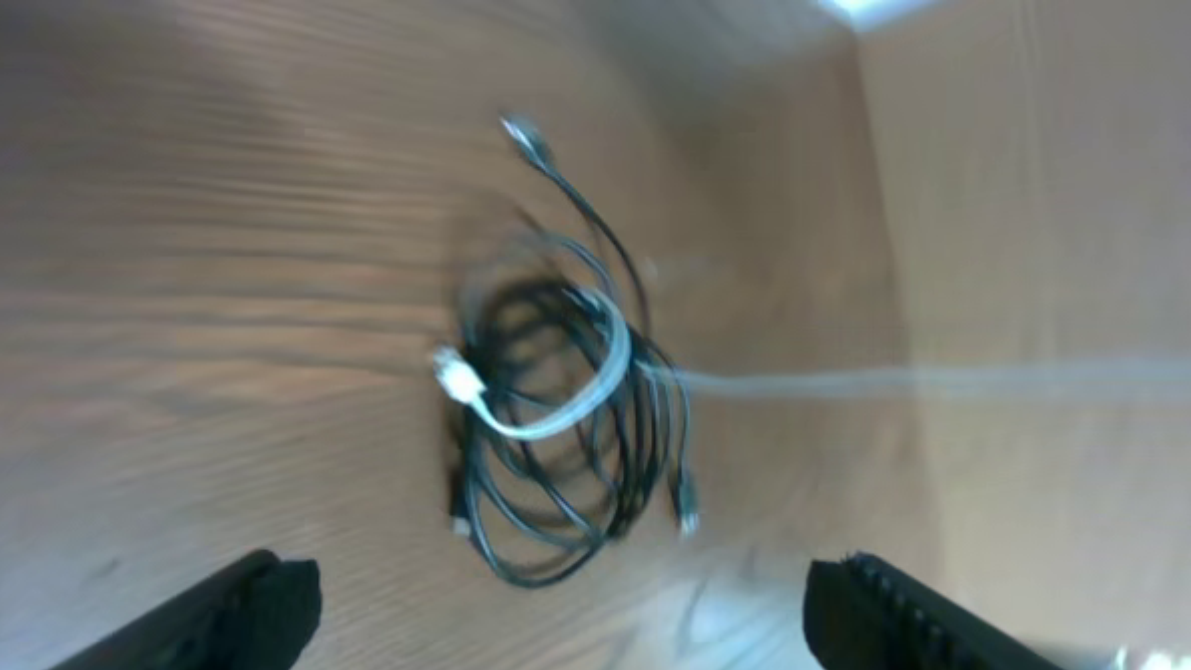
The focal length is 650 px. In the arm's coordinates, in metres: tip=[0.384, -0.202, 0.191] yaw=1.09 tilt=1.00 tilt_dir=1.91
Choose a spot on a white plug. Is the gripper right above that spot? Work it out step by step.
White plug: pixel (462, 382)
Going straight down, the gripper lands at: (158, 534)
Offset right in the picture: about 0.125 m
Offset up in the picture: about 0.071 m
Picture right, in the arm's axes = (cos(yaw), sin(yaw)) = (cos(1.09), sin(1.09)) = (0.462, 0.887)
Picture up, in the arm's axes = (-sin(yaw), cos(yaw)) = (-0.887, 0.462)
Move = offset right * picture right + offset up * picture up = 0.125 * (0.462, 0.887) + 0.071 * (-0.887, 0.462) = (-0.005, 0.144) m
Target = tip + move = (0.384, -0.202) + (-0.005, 0.144) = (0.379, -0.058) m
Distance to move = sqrt((-0.005)^2 + 0.144^2) = 0.144 m
Lined up (within 0.02 m)? 0.144 >= 0.02, so no
